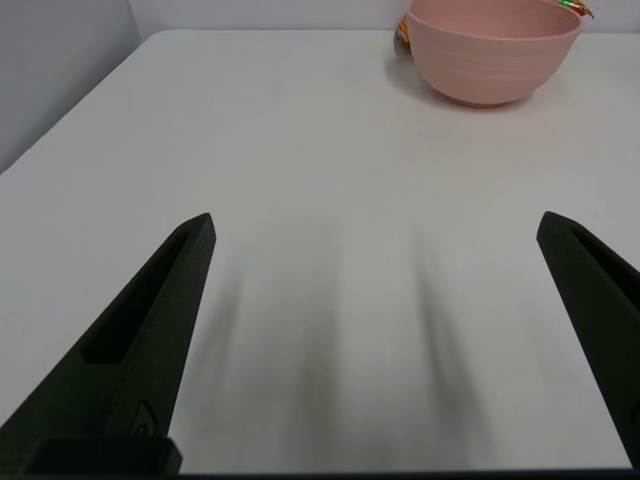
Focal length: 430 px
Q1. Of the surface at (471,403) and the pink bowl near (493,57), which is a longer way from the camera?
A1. It's the pink bowl near (493,57).

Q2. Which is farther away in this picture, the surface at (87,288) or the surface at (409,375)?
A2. The surface at (87,288) lies farther out.

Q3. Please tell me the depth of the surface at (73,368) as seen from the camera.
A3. Roughly 74 millimetres.

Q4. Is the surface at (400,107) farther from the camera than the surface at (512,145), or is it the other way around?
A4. The surface at (400,107) is deeper.

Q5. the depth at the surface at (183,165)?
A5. 334 millimetres, roughly.

